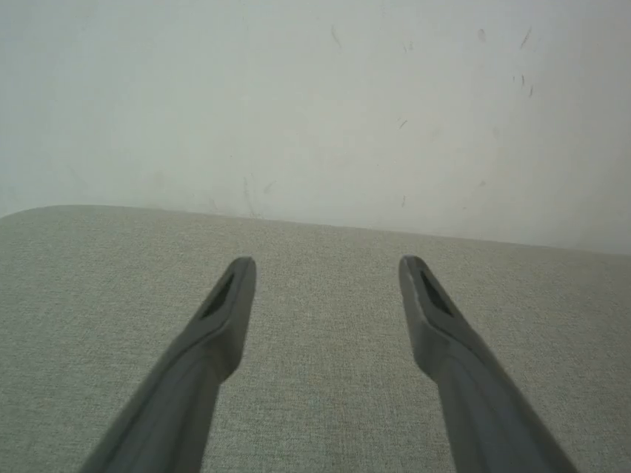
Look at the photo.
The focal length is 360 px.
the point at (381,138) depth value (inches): 22.2
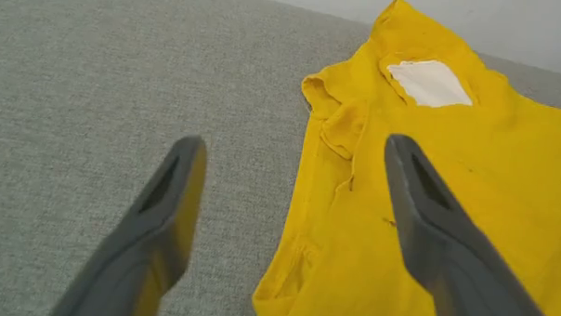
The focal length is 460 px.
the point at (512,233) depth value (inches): 9.9
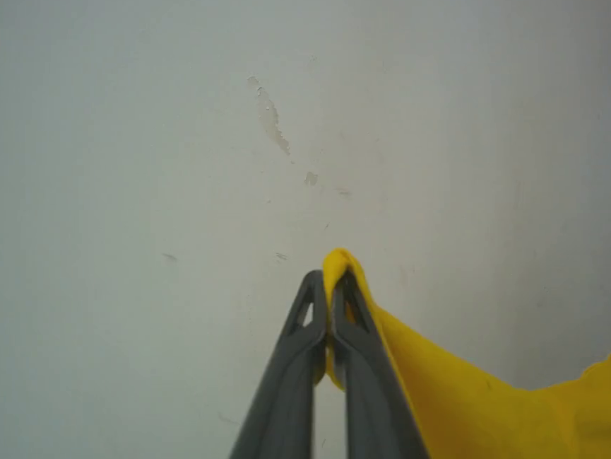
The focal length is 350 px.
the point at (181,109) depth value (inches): 14.6
